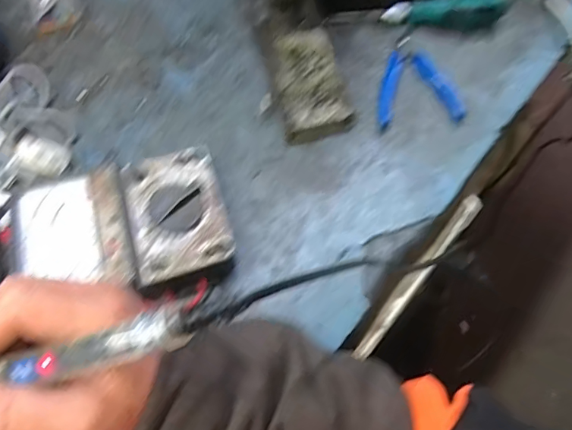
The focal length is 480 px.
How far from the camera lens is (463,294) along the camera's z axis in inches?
46.30

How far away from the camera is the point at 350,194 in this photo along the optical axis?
43.4 centimetres

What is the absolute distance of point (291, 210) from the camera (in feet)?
1.415

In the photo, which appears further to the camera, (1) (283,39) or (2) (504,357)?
(2) (504,357)

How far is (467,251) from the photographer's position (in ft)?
3.998

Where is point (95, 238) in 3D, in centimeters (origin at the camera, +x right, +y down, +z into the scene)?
(-14.8, 1.8, 37.1)

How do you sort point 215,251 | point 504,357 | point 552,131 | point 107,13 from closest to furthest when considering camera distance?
point 215,251
point 107,13
point 552,131
point 504,357

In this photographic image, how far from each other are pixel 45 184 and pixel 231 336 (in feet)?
0.706

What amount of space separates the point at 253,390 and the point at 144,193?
19.5cm

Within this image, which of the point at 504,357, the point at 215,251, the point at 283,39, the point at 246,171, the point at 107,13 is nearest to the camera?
the point at 215,251

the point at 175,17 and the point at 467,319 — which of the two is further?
the point at 467,319

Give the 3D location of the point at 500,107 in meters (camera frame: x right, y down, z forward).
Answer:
(0.211, -0.106, 0.470)

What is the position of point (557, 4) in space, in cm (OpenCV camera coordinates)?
(29.4, -22.7, 51.6)

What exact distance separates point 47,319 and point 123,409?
0.057m

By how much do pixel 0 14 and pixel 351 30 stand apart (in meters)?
0.403

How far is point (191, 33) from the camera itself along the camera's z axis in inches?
20.84

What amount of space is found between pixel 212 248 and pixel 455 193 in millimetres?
222

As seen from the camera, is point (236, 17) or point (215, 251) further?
point (236, 17)

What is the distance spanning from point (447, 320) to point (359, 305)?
0.858 meters

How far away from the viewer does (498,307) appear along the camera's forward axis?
3.849 feet

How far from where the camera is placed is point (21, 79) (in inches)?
18.81

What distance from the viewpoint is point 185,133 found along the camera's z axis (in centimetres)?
47.0

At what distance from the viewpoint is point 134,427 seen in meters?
0.240
